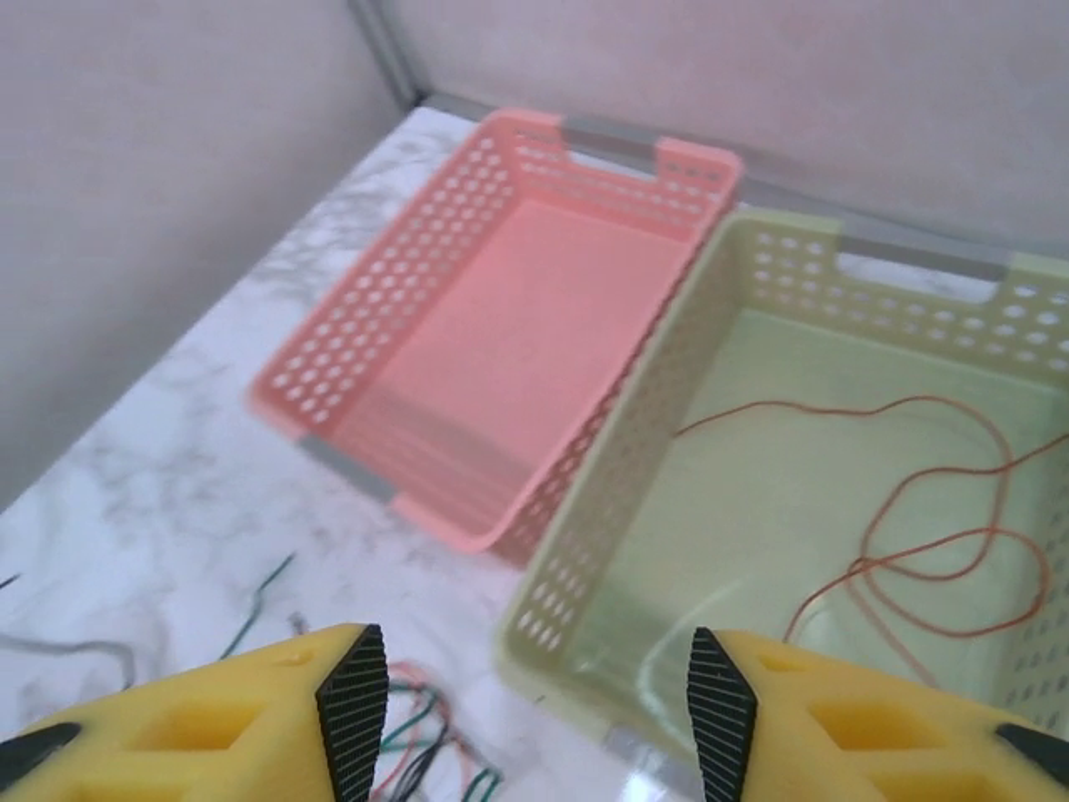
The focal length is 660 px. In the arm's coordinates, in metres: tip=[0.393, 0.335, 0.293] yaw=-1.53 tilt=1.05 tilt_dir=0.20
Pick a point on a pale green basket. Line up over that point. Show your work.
Pale green basket: pixel (710, 527)
Where the gripper would land: (669, 768)
Gap right in the image ≈ 0.029 m
Gap up in the image ≈ 0.128 m
Image right, in the arm's axes = (cos(yaw), sin(yaw)) = (cos(-1.53), sin(-1.53)) = (0.041, -0.999)
Image up, in the arm's axes = (-sin(yaw), cos(yaw)) = (0.999, 0.041)
Move = gap right × image right + gap up × image up = 0.029 × (0.041, -0.999) + 0.128 × (0.999, 0.041) = (0.129, -0.024) m
Target = tip + move = (0.393, 0.335) + (0.129, -0.024) = (0.522, 0.311) m
Length of the move = √(0.129² + (-0.024)²) = 0.131 m
Lined up already (within 0.02 m)? 0.131 ≥ 0.02, so no
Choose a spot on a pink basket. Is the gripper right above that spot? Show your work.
Pink basket: pixel (451, 376)
Where the gripper would land: (669, 768)
Gap right in the image ≈ -0.138 m
Gap up in the image ≈ 0.261 m
Image right, in the arm's axes = (cos(yaw), sin(yaw)) = (cos(-1.53), sin(-1.53)) = (0.041, -0.999)
Image up, in the arm's axes = (-sin(yaw), cos(yaw)) = (0.999, 0.041)
Move = gap right × image right + gap up × image up = -0.138 × (0.041, -0.999) + 0.261 × (0.999, 0.041) = (0.255, 0.149) m
Target = tip + move = (0.393, 0.335) + (0.255, 0.149) = (0.648, 0.484) m
Length of the move = √(0.255² + 0.149²) = 0.295 m
Lined up (within 0.02 m)? 0.295 ≥ 0.02, so no
